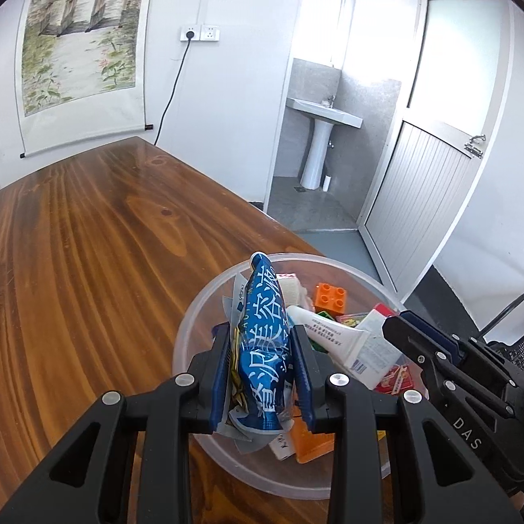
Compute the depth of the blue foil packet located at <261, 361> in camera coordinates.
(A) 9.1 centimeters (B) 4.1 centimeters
A
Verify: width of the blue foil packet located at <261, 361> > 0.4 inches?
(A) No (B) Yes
B
